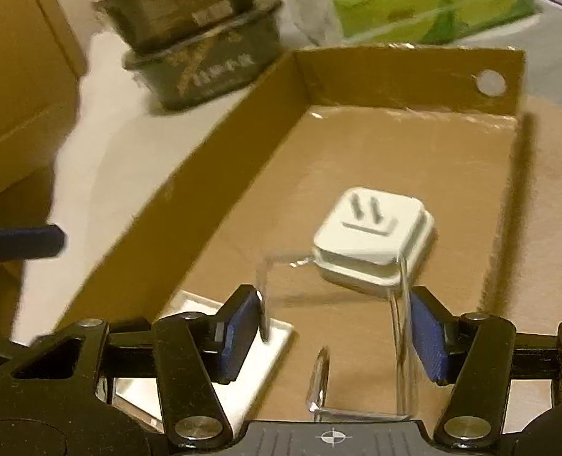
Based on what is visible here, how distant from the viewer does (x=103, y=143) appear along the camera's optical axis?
554mm

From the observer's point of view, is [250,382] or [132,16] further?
[132,16]

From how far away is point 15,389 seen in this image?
6.4 cm

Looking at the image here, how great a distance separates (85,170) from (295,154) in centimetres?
28.2

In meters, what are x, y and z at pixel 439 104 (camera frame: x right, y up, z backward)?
(0.136, 0.106, -0.367)

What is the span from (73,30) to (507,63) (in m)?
1.58

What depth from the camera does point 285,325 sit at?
0.865ft

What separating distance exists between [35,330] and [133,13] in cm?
34.4

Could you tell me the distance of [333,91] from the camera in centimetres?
41.3

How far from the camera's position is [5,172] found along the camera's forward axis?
167.1 centimetres

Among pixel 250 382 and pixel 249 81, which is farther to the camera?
pixel 249 81

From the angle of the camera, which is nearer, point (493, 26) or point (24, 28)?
point (493, 26)

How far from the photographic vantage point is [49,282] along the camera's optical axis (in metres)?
0.39

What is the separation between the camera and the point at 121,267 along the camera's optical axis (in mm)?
278

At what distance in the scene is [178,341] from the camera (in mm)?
90

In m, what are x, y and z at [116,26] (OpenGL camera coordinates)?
(-0.203, 0.234, -0.483)

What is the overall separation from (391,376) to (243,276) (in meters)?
0.13

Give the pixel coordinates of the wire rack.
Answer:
(352, 314)
